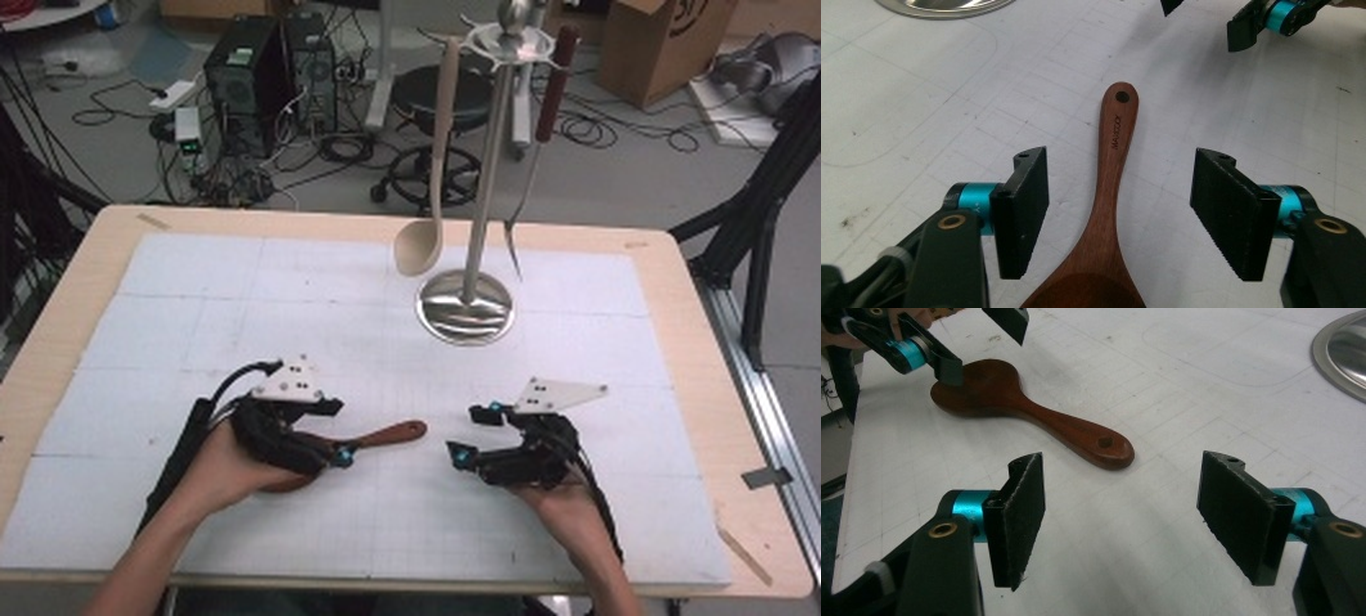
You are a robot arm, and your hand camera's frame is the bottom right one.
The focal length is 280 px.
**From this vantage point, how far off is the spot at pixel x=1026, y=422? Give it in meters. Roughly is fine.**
About 0.22 meters

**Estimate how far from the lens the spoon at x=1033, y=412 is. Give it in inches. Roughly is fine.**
About 8 inches

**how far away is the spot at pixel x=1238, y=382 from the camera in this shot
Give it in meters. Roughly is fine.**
About 0.20 meters

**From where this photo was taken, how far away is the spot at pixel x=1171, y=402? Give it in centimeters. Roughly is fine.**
About 20 centimeters

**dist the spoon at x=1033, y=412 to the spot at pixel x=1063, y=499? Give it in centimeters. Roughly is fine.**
About 8 centimeters

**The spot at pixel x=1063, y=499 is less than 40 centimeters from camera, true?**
Yes

